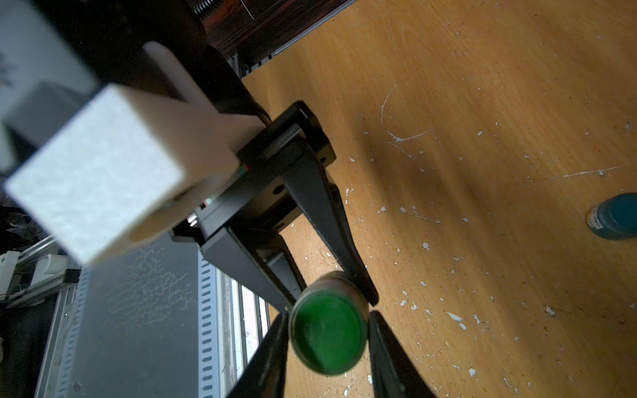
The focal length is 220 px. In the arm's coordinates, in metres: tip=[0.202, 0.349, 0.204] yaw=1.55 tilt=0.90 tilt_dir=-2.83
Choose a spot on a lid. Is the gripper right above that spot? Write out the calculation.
Lid: pixel (327, 334)
Where the gripper would land: (323, 324)
Gap right in the picture: about 0.004 m
Gap up in the picture: about -0.003 m
Picture right, in the arm's axes = (cos(yaw), sin(yaw)) = (cos(1.55), sin(1.55)) = (0.021, 1.000)
Picture up, in the arm's axes = (-sin(yaw), cos(yaw)) = (-1.000, 0.021)
Move = gap right * picture right + gap up * picture up = 0.004 * (0.021, 1.000) + (-0.003) * (-1.000, 0.021) = (0.003, 0.004) m
Target = tip + move = (0.202, 0.349) + (0.003, 0.004) = (0.205, 0.353) m
Distance to move = sqrt(0.003^2 + 0.004^2) = 0.005 m
Lined up (within 0.02 m)? 0.005 < 0.02, so yes
